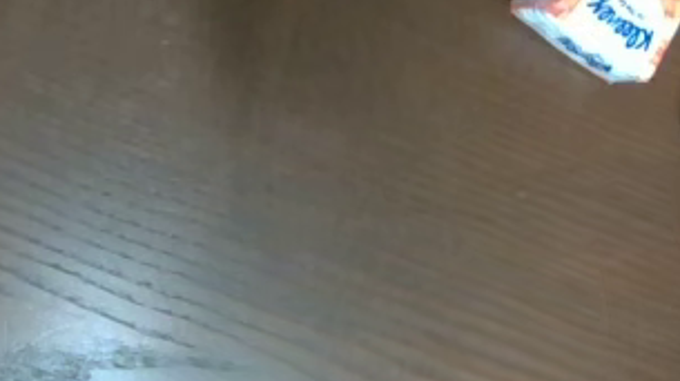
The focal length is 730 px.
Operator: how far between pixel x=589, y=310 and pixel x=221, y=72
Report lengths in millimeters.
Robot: 179 millimeters.
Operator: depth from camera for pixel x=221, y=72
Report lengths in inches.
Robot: 10.5 inches.
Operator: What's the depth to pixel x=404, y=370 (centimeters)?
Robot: 29.2 centimeters.
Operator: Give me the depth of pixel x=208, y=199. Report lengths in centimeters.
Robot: 27.1 centimeters.
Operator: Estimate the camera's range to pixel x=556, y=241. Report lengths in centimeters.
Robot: 29.8 centimeters.
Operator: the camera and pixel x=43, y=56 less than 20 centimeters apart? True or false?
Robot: False.
